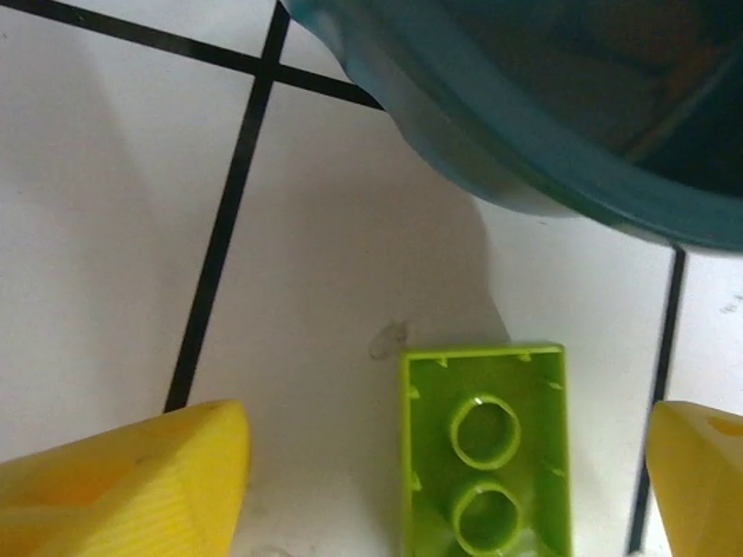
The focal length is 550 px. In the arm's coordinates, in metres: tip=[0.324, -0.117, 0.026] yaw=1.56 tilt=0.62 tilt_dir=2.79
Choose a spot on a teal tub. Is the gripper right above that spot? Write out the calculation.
Teal tub: at (580, 75)
Where the gripper would land: (427, 406)
Error right in the image ~ 0.034 m
Error up in the image ~ 0.071 m
Image right, in the arm's axes = (cos(yaw), sin(yaw)) = (cos(1.56), sin(1.56)) = (0.011, 1.000)
Image up, in the arm's axes = (-sin(yaw), cos(yaw)) = (-1.000, 0.011)
Move = error right * image right + error up * image up = 0.034 * (0.011, 1.000) + 0.071 * (-1.000, 0.011) = (-0.071, 0.035) m
Goal = tip + move = (0.324, -0.117) + (-0.071, 0.035) = (0.253, -0.082) m
Distance to move = sqrt((-0.071)**2 + 0.035**2) = 0.079 m
Lined up (within 0.02 m)? 0.079 >= 0.02, so no
